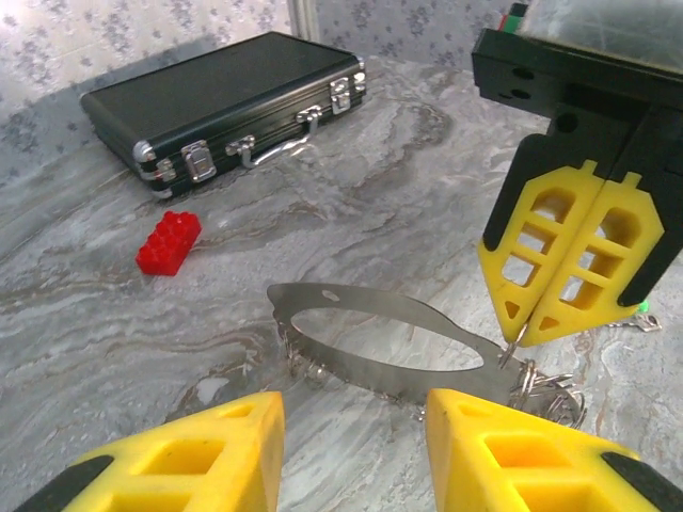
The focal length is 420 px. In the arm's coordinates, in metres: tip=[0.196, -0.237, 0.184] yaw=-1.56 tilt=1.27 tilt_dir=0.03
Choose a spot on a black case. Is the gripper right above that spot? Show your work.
Black case: at (229, 101)
Where the gripper would land: below the image
Gap right in the image ≈ -0.138 m
Gap up in the image ≈ 0.402 m
Image right, in the arm's axes = (cos(yaw), sin(yaw)) = (cos(-1.56), sin(-1.56)) = (0.011, -1.000)
Image up, in the arm's axes = (-sin(yaw), cos(yaw)) = (1.000, 0.011)
Move = gap right * image right + gap up * image up = -0.138 * (0.011, -1.000) + 0.402 * (1.000, 0.011) = (0.400, 0.142) m
New position = tip + move = (0.196, -0.237) + (0.400, 0.142) = (0.596, -0.095) m
Distance to move = sqrt(0.400^2 + 0.142^2) = 0.424 m
Lined up (within 0.02 m)? 0.424 >= 0.02, so no
